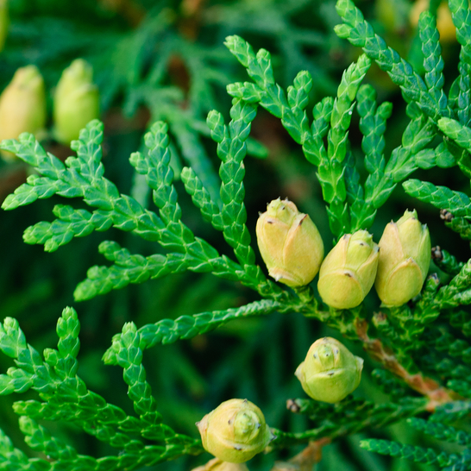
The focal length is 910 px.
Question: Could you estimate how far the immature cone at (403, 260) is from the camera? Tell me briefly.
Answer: The depth is 3.8 inches.

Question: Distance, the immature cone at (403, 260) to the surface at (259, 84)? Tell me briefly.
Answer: Close to 1.1 inches.

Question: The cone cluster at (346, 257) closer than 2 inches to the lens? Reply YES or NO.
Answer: NO

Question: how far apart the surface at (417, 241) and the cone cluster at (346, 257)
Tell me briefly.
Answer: Around 0.3 inches, point to point.

